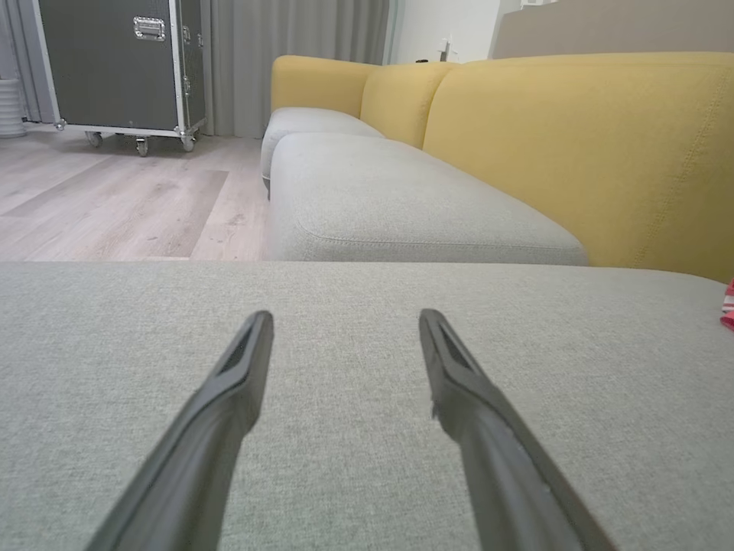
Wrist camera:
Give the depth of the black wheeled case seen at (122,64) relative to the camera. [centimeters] 199.6 cm
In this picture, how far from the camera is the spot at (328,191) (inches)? 27.7 in
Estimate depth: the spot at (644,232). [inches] 26.3 in
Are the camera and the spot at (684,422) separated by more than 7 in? yes
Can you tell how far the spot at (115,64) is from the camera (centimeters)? 198.8 cm
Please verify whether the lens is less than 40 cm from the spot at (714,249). no
